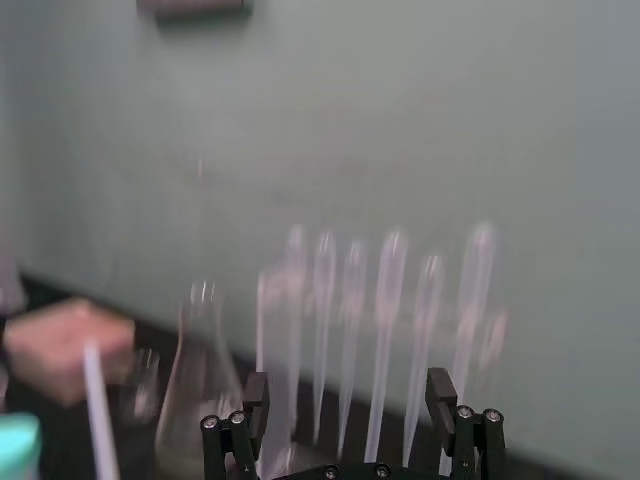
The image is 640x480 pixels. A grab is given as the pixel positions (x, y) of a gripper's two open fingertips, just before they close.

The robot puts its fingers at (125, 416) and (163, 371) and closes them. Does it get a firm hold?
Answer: Yes

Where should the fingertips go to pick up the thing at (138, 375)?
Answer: [[116, 388], [168, 395]]

